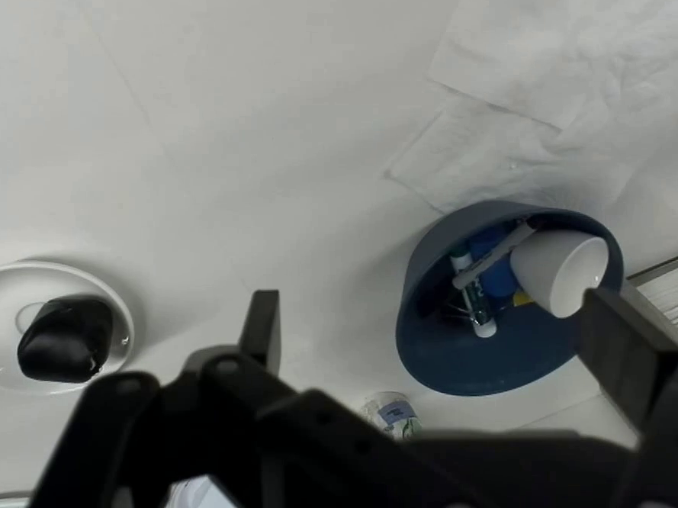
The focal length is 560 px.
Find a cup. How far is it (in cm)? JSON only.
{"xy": [559, 258], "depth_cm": 37.4}
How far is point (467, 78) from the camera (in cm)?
37.0
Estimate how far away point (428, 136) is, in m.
0.39
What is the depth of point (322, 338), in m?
0.47
